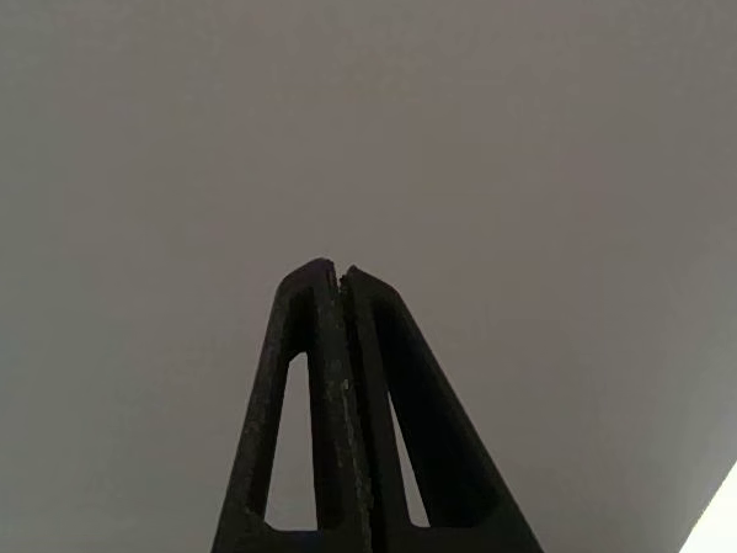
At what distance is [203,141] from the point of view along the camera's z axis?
49.0 cm

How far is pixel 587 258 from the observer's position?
0.582 m

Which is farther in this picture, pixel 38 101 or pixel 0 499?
pixel 0 499

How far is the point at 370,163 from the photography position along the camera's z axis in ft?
1.683

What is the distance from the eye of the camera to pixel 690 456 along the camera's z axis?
2.459 feet

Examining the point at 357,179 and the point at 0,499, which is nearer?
the point at 357,179

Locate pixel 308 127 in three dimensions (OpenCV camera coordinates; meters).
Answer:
(-0.038, -0.090, 0.491)

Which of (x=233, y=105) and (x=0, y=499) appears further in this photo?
(x=0, y=499)

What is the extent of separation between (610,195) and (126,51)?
32.0 cm

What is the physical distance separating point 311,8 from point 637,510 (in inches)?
23.77

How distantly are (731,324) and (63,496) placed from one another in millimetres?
604

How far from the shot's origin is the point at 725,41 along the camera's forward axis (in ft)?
1.586

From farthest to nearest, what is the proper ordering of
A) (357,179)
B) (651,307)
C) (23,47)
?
1. (651,307)
2. (357,179)
3. (23,47)

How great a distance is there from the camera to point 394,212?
21.25 inches

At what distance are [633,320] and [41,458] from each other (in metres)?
0.517

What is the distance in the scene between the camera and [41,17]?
0.427 metres

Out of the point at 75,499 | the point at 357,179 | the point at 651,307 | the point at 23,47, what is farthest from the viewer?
the point at 75,499

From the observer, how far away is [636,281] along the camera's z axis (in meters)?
0.600

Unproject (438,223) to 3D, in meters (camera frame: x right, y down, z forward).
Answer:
(0.045, -0.034, 0.549)

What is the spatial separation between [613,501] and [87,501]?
0.511 meters

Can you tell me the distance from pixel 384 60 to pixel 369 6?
1.31 inches

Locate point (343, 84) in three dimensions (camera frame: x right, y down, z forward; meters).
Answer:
(-0.016, -0.111, 0.475)

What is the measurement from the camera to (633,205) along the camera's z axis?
1.819 feet
